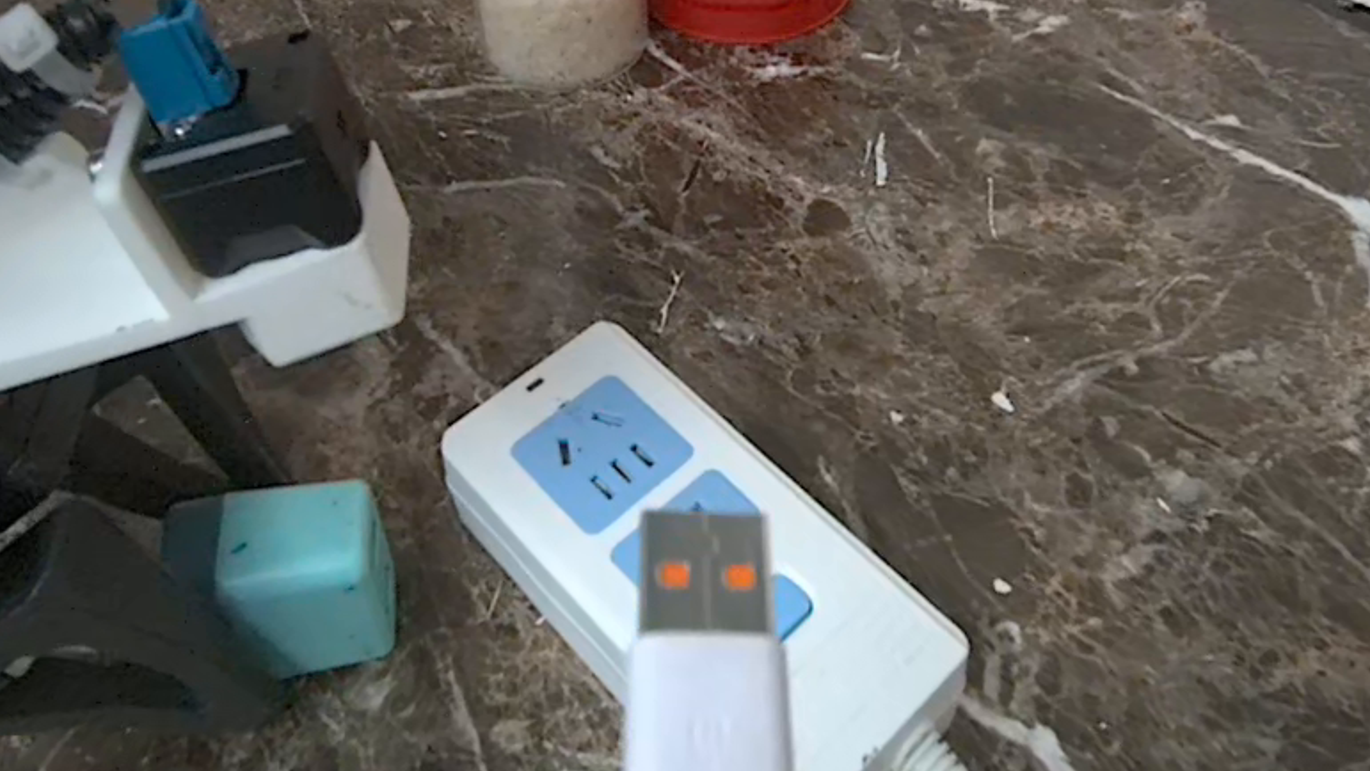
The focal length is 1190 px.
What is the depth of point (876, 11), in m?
0.476
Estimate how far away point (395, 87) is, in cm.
44.7
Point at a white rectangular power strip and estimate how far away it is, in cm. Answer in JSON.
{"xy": [594, 448], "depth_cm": 29.5}
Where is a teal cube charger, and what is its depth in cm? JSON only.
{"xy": [285, 551], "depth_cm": 26.4}
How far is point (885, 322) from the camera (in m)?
0.365
